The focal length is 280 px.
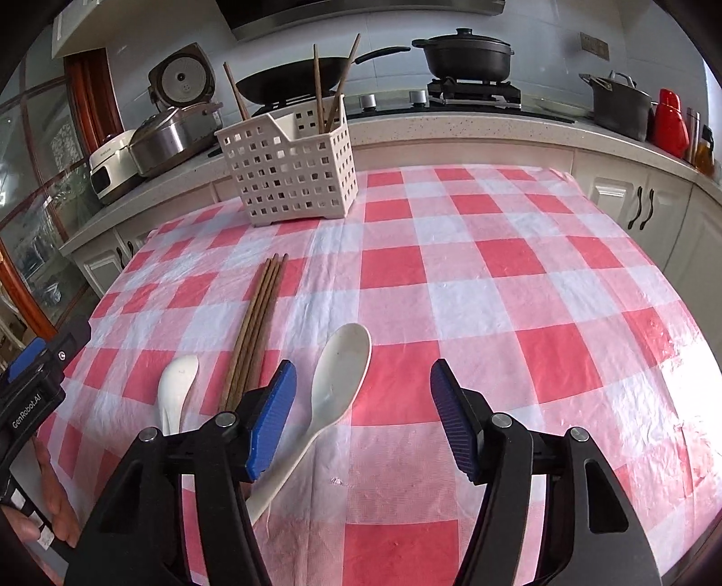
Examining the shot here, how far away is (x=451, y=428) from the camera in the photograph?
0.284ft

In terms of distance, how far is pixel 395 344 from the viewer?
0.613 feet

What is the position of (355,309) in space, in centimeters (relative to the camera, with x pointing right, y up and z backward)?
(-0.5, -0.8, -21.6)

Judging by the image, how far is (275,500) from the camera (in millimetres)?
119

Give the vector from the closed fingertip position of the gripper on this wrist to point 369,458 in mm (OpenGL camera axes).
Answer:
(3, -50, -4)

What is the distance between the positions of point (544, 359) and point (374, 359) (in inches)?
4.60

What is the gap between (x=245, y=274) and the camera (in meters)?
0.281

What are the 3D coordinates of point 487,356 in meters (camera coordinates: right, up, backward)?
(0.081, -0.038, -0.166)

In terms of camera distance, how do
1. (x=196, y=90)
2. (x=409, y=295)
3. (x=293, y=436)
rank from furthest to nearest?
(x=196, y=90) → (x=409, y=295) → (x=293, y=436)

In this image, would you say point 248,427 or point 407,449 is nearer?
point 248,427

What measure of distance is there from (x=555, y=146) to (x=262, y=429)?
599mm

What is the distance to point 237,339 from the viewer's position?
0.206 m

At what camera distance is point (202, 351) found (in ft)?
0.684

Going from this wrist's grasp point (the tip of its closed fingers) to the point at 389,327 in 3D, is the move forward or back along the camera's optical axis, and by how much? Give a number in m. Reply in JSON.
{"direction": "forward", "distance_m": 0.069}

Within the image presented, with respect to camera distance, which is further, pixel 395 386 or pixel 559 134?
pixel 559 134

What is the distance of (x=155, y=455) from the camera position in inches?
2.05

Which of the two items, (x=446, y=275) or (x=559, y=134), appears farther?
(x=559, y=134)

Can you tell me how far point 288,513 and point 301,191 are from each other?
1.042ft

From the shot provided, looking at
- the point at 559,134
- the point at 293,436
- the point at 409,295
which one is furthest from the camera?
the point at 559,134

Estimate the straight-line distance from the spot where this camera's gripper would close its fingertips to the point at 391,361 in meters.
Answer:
0.051

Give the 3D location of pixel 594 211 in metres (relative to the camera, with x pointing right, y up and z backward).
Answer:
(0.330, 0.124, -0.280)

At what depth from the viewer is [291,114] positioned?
0.985 feet

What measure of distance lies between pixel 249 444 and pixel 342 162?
314mm

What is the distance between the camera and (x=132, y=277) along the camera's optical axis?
34.9 cm

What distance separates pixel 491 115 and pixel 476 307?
40.3 cm

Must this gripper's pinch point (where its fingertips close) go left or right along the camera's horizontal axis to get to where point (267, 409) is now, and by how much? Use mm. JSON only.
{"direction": "left", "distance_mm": 33}

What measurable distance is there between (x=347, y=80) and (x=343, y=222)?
2.638 feet
